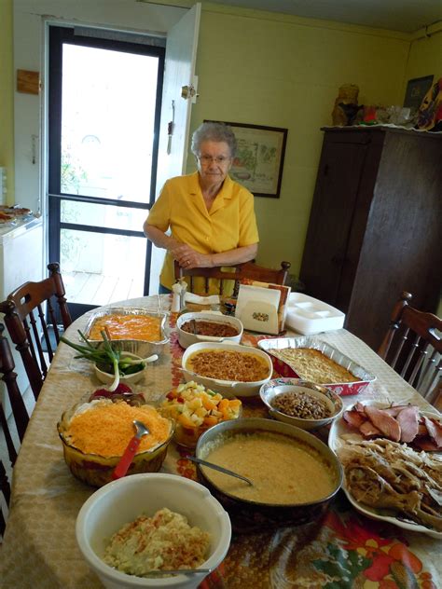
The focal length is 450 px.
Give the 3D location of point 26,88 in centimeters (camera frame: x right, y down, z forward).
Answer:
(-135, -143, 311)

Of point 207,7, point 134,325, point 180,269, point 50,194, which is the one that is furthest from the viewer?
point 50,194

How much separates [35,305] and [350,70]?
109 inches

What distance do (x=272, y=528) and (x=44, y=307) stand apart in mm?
3167

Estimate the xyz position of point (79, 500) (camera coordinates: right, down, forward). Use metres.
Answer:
(-0.26, 0.38, 0.83)

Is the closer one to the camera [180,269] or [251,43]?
[180,269]

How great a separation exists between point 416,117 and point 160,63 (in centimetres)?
193

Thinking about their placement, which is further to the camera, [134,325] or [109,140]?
[109,140]

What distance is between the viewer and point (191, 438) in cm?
99

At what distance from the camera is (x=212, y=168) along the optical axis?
87.0 inches

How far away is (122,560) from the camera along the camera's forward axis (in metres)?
0.64

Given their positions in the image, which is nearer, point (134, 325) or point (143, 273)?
point (134, 325)

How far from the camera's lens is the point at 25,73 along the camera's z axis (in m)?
3.08

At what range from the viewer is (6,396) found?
2.46 m

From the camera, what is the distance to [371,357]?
5.48 feet

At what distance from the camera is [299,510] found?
2.45 feet

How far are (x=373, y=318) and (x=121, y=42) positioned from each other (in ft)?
8.90

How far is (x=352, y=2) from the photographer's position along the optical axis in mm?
2686

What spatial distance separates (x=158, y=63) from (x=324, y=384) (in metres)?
3.09

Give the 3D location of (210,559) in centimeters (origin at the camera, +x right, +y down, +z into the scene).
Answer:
(-1, 37, 62)

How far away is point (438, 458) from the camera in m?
0.98

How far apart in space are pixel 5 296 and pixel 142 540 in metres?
2.02

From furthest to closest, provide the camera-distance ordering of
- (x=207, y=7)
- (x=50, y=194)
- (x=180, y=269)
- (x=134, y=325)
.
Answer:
(x=50, y=194), (x=207, y=7), (x=180, y=269), (x=134, y=325)
